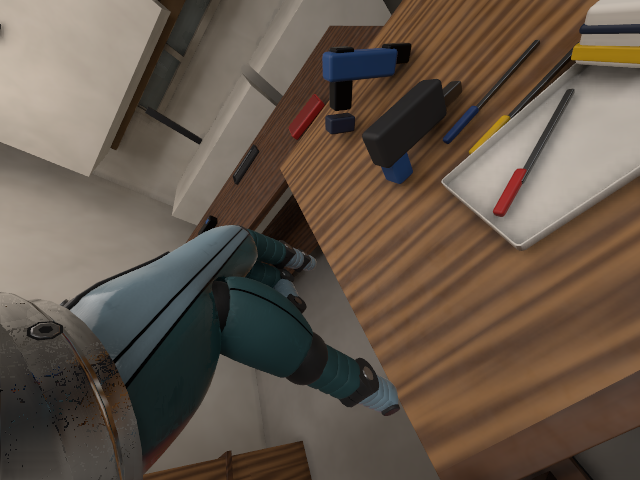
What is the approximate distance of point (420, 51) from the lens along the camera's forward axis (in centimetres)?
75.4

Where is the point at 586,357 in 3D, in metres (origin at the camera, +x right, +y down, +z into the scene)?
(0.338, 0.149, 0.314)

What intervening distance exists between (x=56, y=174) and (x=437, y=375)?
10.986 ft

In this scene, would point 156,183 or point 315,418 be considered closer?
point 315,418

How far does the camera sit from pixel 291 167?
1.094 m

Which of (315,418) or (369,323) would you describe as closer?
(369,323)

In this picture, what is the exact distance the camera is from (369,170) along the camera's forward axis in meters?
0.726

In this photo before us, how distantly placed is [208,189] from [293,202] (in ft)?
2.938

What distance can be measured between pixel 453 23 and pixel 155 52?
2513 mm

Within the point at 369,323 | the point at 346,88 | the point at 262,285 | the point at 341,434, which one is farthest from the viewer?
the point at 341,434

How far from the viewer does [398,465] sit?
3.844ft

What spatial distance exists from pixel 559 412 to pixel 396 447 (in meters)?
1.192

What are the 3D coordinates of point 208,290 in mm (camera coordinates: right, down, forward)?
(-32, 15, 72)

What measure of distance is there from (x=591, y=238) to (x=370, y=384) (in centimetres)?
44.4

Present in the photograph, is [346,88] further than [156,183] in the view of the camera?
No

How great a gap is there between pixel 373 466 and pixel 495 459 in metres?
1.236

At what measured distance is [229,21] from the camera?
7.304 feet

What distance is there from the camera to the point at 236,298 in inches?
2.96

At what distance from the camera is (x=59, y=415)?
34mm

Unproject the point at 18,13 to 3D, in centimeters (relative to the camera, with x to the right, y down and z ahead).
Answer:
(-175.5, -131.8, 144.1)

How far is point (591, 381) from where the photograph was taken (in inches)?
11.99

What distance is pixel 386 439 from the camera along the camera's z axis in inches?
49.10

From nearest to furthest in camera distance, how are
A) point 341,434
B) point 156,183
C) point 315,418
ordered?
1. point 341,434
2. point 315,418
3. point 156,183
